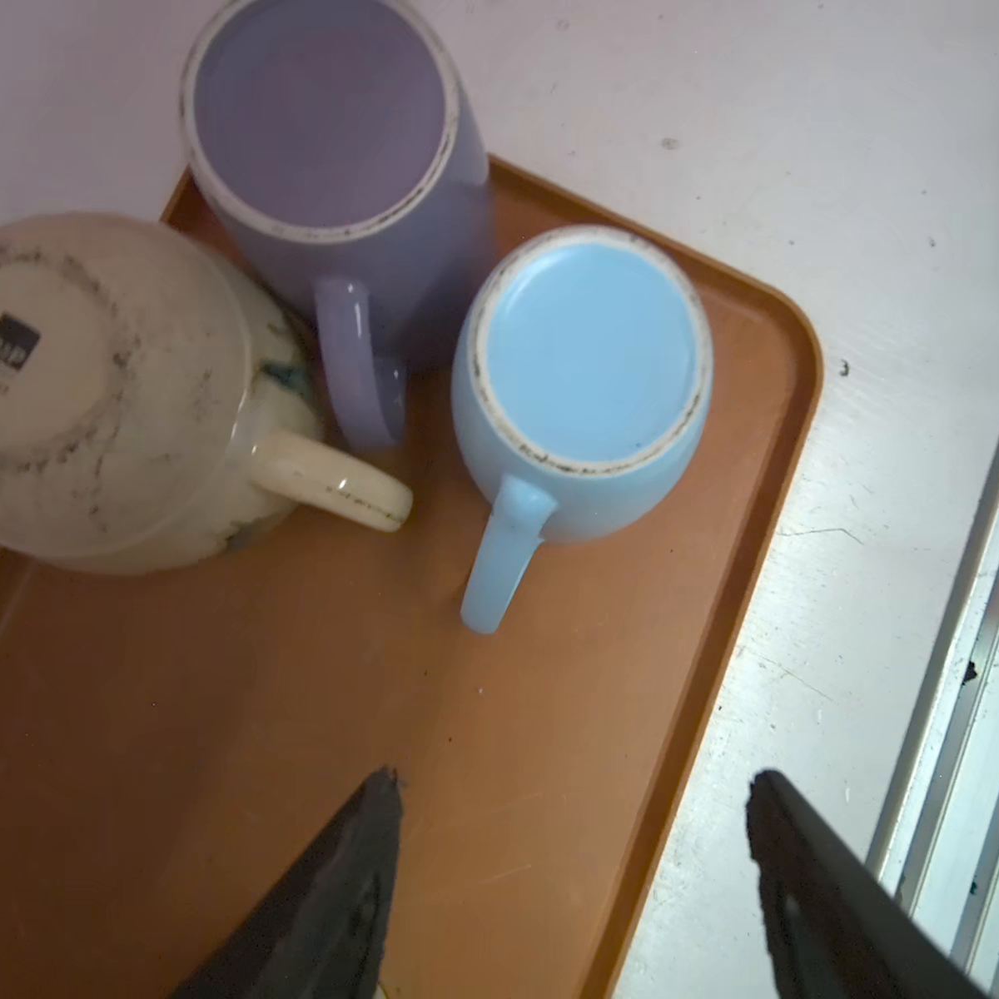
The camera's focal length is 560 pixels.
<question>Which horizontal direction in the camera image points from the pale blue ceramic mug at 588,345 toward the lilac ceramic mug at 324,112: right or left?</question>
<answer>left</answer>
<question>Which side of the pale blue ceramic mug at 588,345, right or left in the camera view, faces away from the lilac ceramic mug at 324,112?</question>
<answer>right</answer>
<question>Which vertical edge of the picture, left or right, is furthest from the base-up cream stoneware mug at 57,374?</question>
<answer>right</answer>
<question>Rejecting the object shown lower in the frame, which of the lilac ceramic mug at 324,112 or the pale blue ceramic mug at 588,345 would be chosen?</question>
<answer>the lilac ceramic mug</answer>
